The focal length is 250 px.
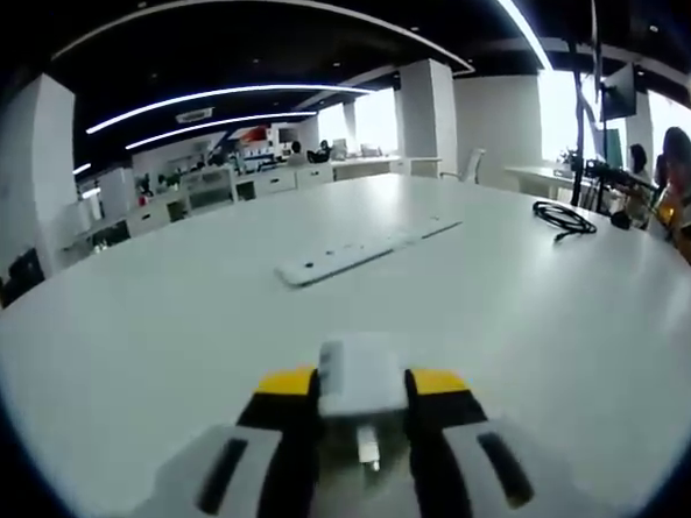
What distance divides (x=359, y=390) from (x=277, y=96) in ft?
21.881

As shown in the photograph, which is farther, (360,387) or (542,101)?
(542,101)

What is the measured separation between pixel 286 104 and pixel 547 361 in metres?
7.429

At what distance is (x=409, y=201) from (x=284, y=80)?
17.518 feet

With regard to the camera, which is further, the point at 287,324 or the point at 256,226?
the point at 256,226

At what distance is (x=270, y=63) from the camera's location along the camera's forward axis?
3.085 metres

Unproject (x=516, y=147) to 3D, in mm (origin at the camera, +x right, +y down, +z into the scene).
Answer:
(3239, -2144, 3491)

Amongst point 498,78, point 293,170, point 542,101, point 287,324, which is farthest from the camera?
point 498,78

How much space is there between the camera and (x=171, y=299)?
0.738 ft

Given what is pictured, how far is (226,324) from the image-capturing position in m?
0.186

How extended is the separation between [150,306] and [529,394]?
1.146ft

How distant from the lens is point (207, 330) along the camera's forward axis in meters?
0.179

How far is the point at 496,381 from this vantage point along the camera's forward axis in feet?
0.360

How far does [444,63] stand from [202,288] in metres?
5.285

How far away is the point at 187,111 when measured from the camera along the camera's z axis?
4.039 metres

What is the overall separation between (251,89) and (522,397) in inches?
220.08

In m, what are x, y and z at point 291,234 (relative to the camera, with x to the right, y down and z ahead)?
(-0.084, -0.038, 0.380)

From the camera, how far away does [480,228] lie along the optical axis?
1.100 feet

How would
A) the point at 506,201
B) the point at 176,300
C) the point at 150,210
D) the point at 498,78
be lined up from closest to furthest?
the point at 176,300 → the point at 506,201 → the point at 150,210 → the point at 498,78

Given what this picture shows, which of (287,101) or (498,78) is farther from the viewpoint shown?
(287,101)

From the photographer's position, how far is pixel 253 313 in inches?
7.83

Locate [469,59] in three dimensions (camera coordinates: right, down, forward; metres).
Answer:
(2.205, -3.668, 2.954)

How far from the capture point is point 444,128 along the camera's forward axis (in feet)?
11.963
